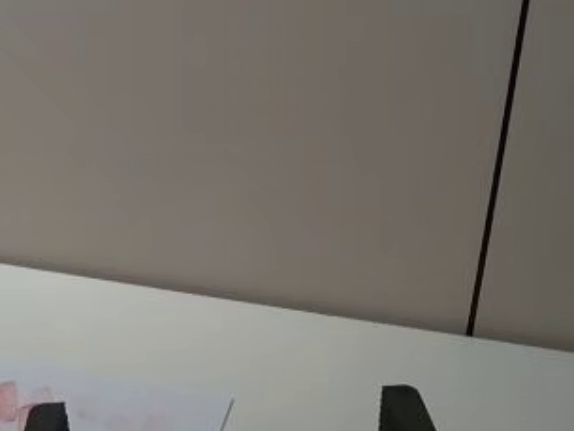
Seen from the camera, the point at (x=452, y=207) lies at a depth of 521 millimeters.
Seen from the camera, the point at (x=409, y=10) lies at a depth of 477 millimeters.
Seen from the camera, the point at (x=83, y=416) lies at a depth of 428 millimeters.
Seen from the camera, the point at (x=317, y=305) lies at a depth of 566 millimeters.
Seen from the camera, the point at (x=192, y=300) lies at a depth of 561 millimeters.
